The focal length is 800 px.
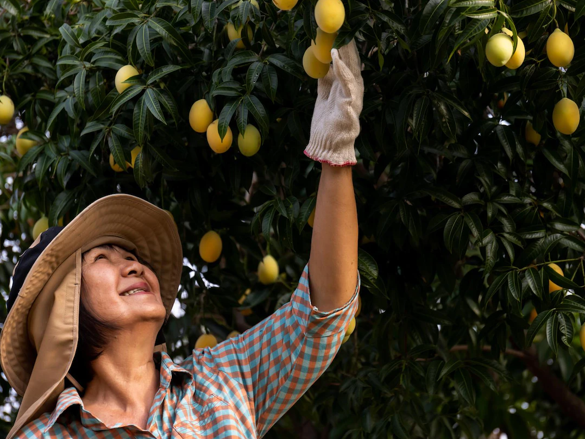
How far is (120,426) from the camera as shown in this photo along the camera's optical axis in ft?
5.63

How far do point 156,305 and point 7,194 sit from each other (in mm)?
2049

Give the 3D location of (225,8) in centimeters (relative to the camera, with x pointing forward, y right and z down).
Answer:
(224, -19, -59)

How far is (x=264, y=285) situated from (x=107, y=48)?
117cm

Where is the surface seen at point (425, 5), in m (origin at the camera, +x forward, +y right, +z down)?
(1.94, 0.32, -0.52)

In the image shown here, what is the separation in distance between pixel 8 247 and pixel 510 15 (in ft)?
9.57

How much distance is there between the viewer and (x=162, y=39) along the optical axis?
2378 millimetres

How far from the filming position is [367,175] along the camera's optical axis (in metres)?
2.83

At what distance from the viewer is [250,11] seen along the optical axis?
2115mm

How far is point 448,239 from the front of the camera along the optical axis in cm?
223

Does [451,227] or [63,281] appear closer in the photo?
[63,281]

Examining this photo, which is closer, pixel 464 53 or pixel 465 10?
pixel 465 10

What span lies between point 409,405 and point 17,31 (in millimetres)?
1945

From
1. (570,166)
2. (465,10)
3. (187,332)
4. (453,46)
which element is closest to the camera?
(465,10)

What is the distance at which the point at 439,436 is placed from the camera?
11.8 feet

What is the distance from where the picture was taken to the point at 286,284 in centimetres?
301

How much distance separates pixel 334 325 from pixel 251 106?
0.67 metres

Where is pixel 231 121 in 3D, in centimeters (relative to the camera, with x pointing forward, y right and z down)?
(229, -17, -28)

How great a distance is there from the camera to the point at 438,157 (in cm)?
260

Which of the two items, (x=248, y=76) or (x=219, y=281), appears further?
(x=219, y=281)

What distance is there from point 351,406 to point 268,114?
4.53 feet

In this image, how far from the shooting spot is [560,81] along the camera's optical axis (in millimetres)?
2134

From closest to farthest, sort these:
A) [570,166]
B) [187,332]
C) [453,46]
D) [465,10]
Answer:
1. [465,10]
2. [453,46]
3. [570,166]
4. [187,332]
